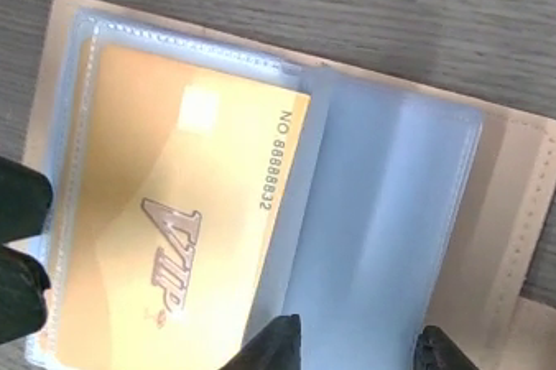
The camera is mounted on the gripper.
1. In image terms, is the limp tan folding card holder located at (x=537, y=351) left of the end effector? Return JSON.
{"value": false}
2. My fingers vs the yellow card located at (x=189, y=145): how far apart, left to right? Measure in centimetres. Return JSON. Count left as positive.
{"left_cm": 4.2}
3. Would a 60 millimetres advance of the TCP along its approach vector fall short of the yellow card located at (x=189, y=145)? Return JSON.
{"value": false}
